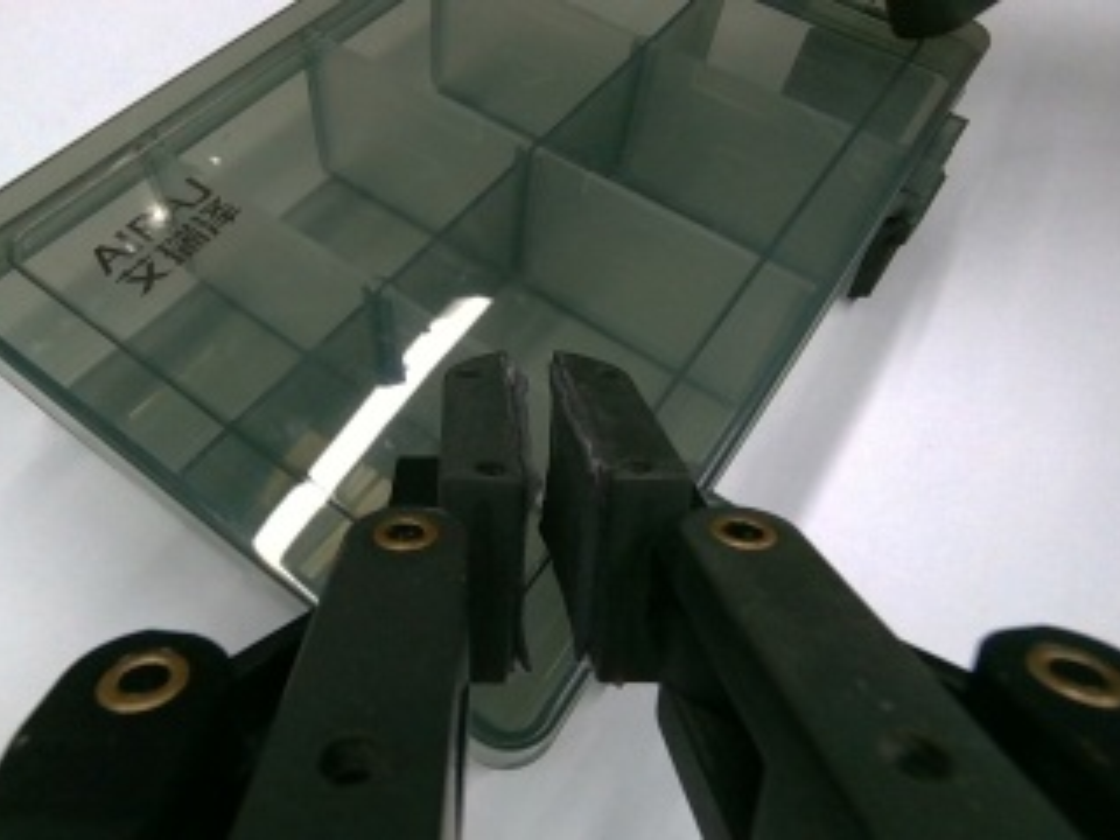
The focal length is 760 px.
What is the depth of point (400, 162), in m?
0.183
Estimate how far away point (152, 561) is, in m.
0.151
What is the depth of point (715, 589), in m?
0.066
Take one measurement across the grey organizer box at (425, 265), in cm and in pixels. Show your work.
True size ≈ 20.3 cm
Edges: (14, 383), (953, 115)
Size in pixels = √((953 − 14)² + (383 − 115)²) = 976 px
